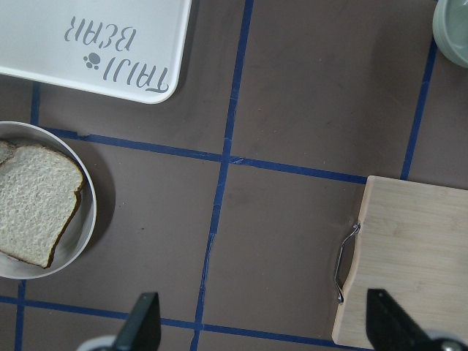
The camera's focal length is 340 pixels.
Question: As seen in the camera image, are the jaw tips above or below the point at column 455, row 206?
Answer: below

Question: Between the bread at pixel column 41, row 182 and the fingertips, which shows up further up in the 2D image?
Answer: the bread at pixel column 41, row 182

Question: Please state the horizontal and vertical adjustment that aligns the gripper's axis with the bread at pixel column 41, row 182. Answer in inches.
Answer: left by 9.7, up by 0.9

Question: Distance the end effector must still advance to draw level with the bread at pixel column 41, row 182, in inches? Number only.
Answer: 9.8

